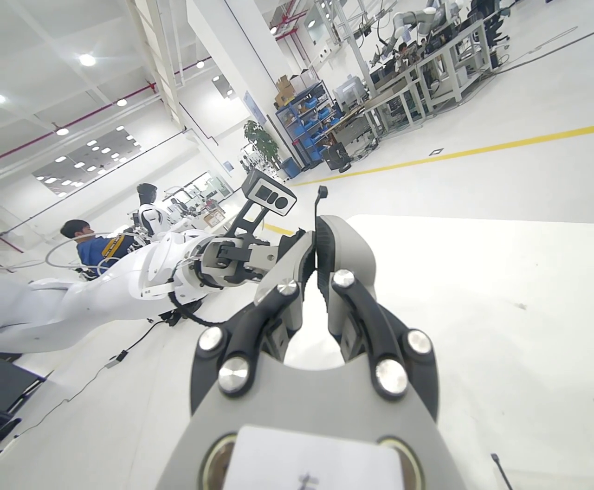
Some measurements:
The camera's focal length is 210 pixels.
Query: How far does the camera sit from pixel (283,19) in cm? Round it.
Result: around 568 cm
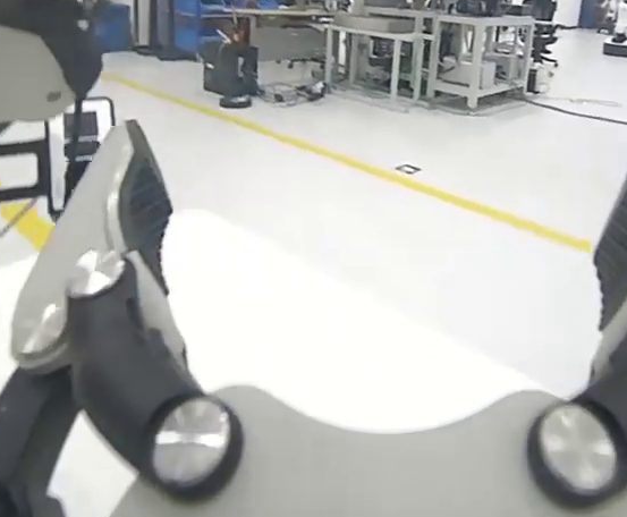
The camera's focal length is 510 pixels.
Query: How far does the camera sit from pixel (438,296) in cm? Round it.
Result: around 181 cm
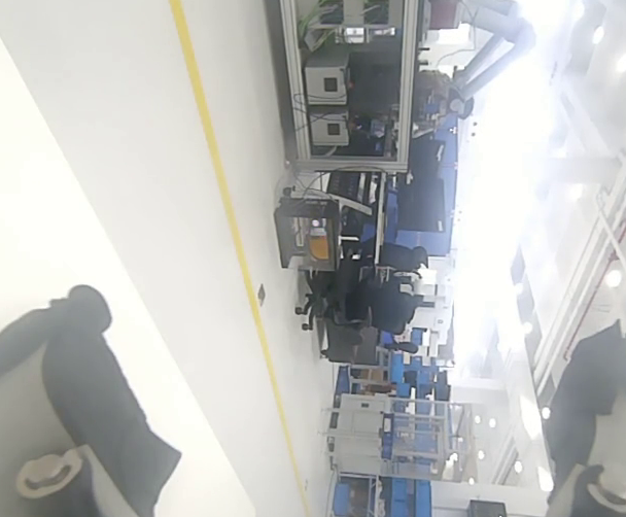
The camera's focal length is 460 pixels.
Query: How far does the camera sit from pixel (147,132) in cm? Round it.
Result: around 173 cm
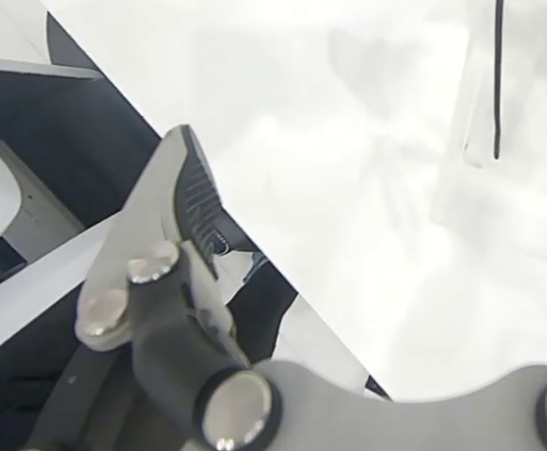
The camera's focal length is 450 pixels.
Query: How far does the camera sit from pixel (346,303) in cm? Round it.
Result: around 29 cm
